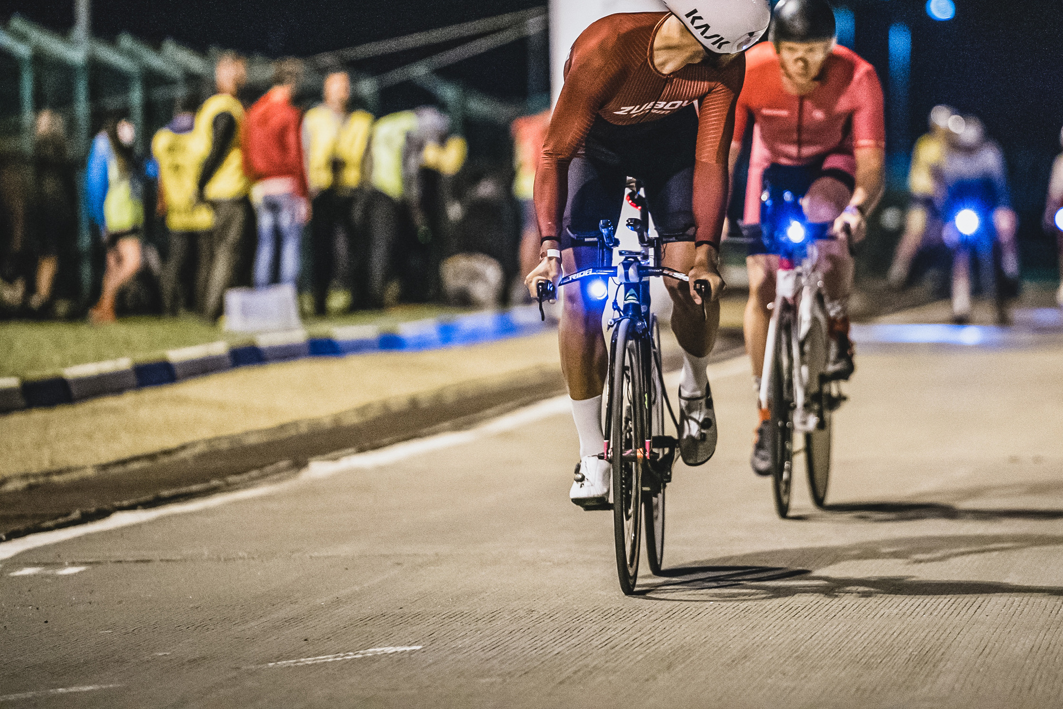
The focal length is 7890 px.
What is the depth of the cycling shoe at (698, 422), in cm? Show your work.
Opposite edges: (705, 388), (705, 462)
Physical size parallel to the image plane ~ 18.8 cm
Size in the image = 462 - 388 = 74 px
Depth = focal length * physical size / size in the image = 7890 * 18.8 / 74 = 2004.5 cm
